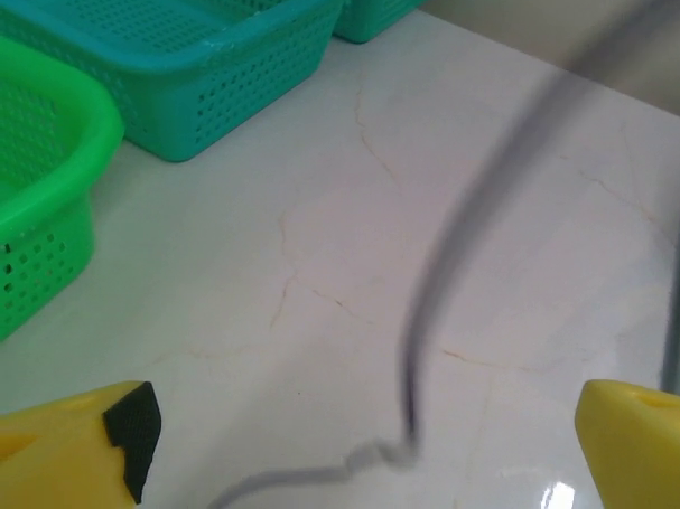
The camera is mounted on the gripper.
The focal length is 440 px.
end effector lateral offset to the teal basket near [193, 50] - 9.5 centimeters to the left.
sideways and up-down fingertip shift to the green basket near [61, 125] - 16.1 centimeters to the left, then 2.6 centimeters up.
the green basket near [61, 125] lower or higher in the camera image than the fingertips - Higher.
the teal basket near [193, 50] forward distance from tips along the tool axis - 19.3 centimeters.
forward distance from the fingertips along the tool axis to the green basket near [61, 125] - 16.5 centimeters.
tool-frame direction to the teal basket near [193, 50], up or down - Up.
